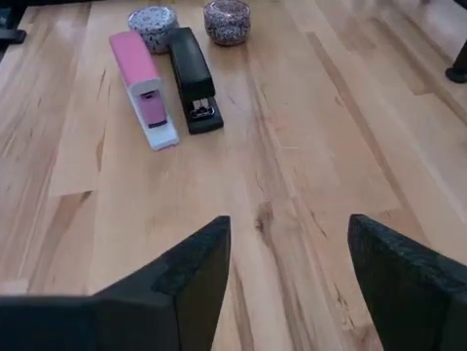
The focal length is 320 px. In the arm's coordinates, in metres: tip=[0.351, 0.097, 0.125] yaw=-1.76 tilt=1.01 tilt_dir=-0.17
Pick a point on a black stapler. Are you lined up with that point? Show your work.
Black stapler: pixel (194, 79)
Spot straight below the gripper: (288, 322)
Error right in the image ≈ -0.080 m
Error up in the image ≈ 0.195 m
Image right, in the arm's axes = (cos(yaw), sin(yaw)) = (cos(-1.76), sin(-1.76)) = (-0.188, -0.982)
Image up, in the arm's axes = (-sin(yaw), cos(yaw)) = (0.982, -0.188)
Move = error right * image right + error up * image up = -0.080 * (-0.188, -0.982) + 0.195 * (0.982, -0.188) = (0.207, 0.042) m
Goal = tip + move = (0.351, 0.097) + (0.207, 0.042) = (0.558, 0.139) m
Length of the move = sqrt(0.207^2 + 0.042^2) = 0.211 m
Lined up (within 0.02 m)? 0.211 >= 0.02, so no
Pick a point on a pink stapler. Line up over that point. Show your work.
Pink stapler: pixel (137, 69)
Spot straight below the gripper: (288, 322)
Error right in the image ≈ -0.124 m
Error up in the image ≈ 0.186 m
Image right, in the arm's axes = (cos(yaw), sin(yaw)) = (cos(-1.76), sin(-1.76)) = (-0.188, -0.982)
Image up, in the arm's axes = (-sin(yaw), cos(yaw)) = (0.982, -0.188)
Move = error right * image right + error up * image up = -0.124 * (-0.188, -0.982) + 0.186 * (0.982, -0.188) = (0.206, 0.087) m
Goal = tip + move = (0.351, 0.097) + (0.206, 0.087) = (0.557, 0.184) m
Length of the move = sqrt(0.206^2 + 0.087^2) = 0.224 m
Lined up before the move (within 0.02 m)? 0.224 >= 0.02, so no
